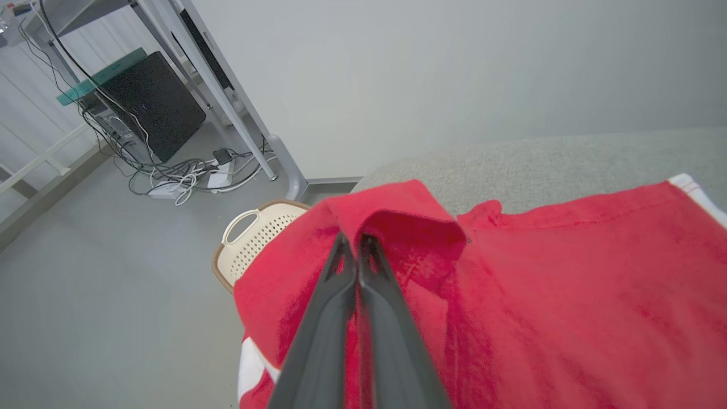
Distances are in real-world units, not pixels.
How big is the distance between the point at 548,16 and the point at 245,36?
552mm

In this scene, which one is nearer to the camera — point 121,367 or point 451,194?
point 451,194

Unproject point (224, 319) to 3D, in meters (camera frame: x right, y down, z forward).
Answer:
(-0.380, 0.283, 0.750)

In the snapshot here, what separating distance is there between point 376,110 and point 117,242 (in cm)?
131.1

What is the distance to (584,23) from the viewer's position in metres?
0.40

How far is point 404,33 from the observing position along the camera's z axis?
0.49 meters

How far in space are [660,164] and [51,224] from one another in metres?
2.54

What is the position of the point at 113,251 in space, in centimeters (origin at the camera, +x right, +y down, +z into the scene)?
(-107.4, 15.6, 116.5)

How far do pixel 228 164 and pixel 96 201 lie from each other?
100.0 centimetres

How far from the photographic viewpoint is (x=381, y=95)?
0.59m

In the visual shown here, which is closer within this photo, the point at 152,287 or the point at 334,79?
the point at 334,79

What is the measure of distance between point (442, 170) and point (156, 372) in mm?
884

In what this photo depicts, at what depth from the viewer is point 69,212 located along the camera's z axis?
63.61 inches

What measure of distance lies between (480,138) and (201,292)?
881 millimetres

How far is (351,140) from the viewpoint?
70.3cm

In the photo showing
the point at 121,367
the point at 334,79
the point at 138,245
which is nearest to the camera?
the point at 334,79

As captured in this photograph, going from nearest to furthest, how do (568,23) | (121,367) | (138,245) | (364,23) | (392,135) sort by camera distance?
(568,23) → (364,23) → (392,135) → (121,367) → (138,245)

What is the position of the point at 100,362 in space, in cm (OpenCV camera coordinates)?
(-78.9, 44.3, 79.6)

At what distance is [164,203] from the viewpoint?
4.215ft

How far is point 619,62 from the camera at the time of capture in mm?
427

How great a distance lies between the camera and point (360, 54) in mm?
538

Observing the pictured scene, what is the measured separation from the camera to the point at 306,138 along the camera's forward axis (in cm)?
74.2

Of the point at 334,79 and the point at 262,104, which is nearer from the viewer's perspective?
the point at 334,79
